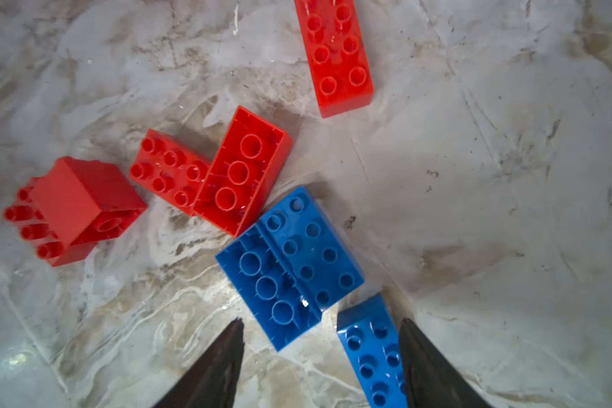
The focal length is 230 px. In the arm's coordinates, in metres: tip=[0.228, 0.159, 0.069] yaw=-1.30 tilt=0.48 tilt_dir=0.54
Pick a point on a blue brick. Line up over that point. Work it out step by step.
Blue brick: at (318, 259)
Going straight down, the gripper lands at: (328, 294)
Gap right in the picture ≈ -0.006 m
Gap up in the picture ≈ 0.019 m
Picture right, in the arm's axes = (cos(yaw), sin(yaw)) = (cos(-1.30), sin(-1.30)) = (0.267, -0.964)
Picture up, in the arm's axes = (-sin(yaw), cos(yaw)) = (0.964, 0.267)
Move = gap right × picture right + gap up × picture up = -0.006 × (0.267, -0.964) + 0.019 × (0.964, 0.267) = (0.017, 0.011) m
Goal = tip + move = (0.228, 0.159) + (0.017, 0.011) = (0.245, 0.170) m
Distance to move = √(0.017² + 0.011²) = 0.02025 m
Already lined up (within 0.02 m)? 0.02025 ≥ 0.02, so no
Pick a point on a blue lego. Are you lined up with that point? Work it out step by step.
Blue lego: at (368, 335)
Going straight down, the gripper lands at: (328, 294)
Gap right in the picture ≈ 0.023 m
Gap up in the picture ≈ -0.022 m
Picture right, in the arm's axes = (cos(yaw), sin(yaw)) = (cos(-1.30), sin(-1.30)) = (0.267, -0.964)
Picture up, in the arm's axes = (-sin(yaw), cos(yaw)) = (0.964, 0.267)
Move = gap right × picture right + gap up × picture up = 0.023 × (0.267, -0.964) + (-0.022) × (0.964, 0.267) = (-0.015, -0.028) m
Goal = tip + move = (0.228, 0.159) + (-0.015, -0.028) = (0.213, 0.131) m
Distance to move = √((-0.015)² + (-0.028)²) = 0.032 m
Lined up (within 0.02 m)? 0.032 ≥ 0.02, so no
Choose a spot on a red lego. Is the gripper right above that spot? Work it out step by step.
Red lego: at (329, 26)
Going straight down, the gripper lands at: (328, 294)
Gap right in the picture ≈ 0.002 m
Gap up in the picture ≈ 0.142 m
Picture right, in the arm's axes = (cos(yaw), sin(yaw)) = (cos(-1.30), sin(-1.30)) = (0.267, -0.964)
Picture up, in the arm's axes = (-sin(yaw), cos(yaw)) = (0.964, 0.267)
Move = gap right × picture right + gap up × picture up = 0.002 × (0.267, -0.964) + 0.142 × (0.964, 0.267) = (0.137, 0.036) m
Goal = tip + move = (0.228, 0.159) + (0.137, 0.036) = (0.365, 0.195) m
Distance to move = √(0.137² + 0.036²) = 0.142 m
Lined up (within 0.02 m)? 0.142 ≥ 0.02, so no
